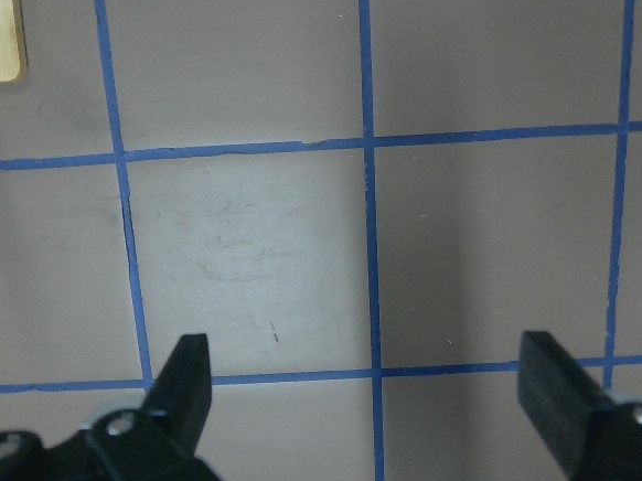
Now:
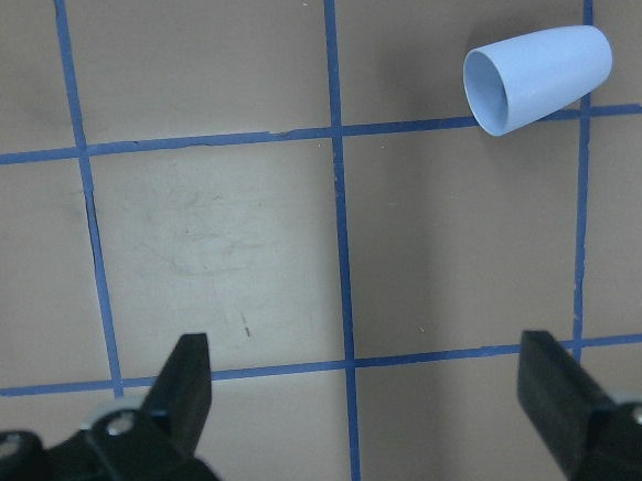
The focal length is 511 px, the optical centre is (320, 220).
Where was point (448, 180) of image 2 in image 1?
[480, 192]
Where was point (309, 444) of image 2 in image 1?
[333, 450]
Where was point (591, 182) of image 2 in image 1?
[628, 198]
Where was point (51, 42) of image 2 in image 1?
[92, 51]
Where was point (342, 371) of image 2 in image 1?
[369, 380]
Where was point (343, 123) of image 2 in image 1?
[376, 133]
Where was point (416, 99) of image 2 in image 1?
[450, 111]
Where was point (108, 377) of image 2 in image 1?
[140, 377]
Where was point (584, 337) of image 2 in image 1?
[616, 354]
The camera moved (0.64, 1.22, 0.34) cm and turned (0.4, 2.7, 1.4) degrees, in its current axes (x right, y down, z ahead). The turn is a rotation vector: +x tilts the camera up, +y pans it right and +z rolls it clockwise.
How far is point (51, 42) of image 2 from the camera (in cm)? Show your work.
In image 1: (92, 51)
Lens distortion: small
With the camera's turn undone = (92, 51) rotated by (-0.4, -2.7, -1.4) degrees = (59, 57)
Parallax in y = 57 − 42 = 15 px
Pixels from centre = 57 − 220 = -163 px
Depth = (focal length × move down − pixels from centre × move ahead) ÷ parallax = (511 × 1.22 − (-163) × 0.34) ÷ 15 = (623.42 − (-55.42)) ÷ 15 = 678.84 ÷ 15 = 45.3 cm
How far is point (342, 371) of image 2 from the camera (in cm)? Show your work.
In image 1: (369, 380)
Lens distortion: small
With the camera's turn undone = (369, 380) rotated by (-0.4, -2.7, -1.4) degrees = (349, 382)
Parallax in y = 382 − 371 = 11 px
Pixels from centre = 382 − 220 = 162 px
Depth = (focal length × move down − pixels from centre × move ahead) ÷ parallax = (511 × 1.22 − 162 × 0.34) ÷ 11 = (623.42 − 55.08) ÷ 11 = 568.34 ÷ 11 = 51.7 cm
